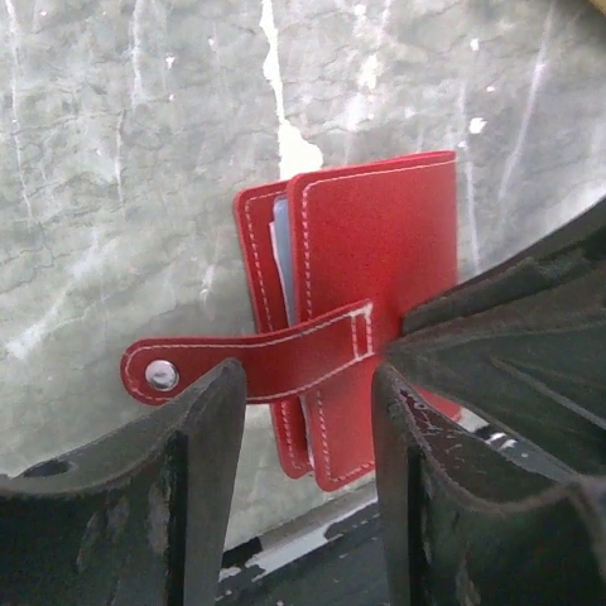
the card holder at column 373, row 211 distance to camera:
16.7 centimeters
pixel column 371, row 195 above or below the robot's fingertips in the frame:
above
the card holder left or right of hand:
right
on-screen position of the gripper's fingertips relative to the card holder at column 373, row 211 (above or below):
below
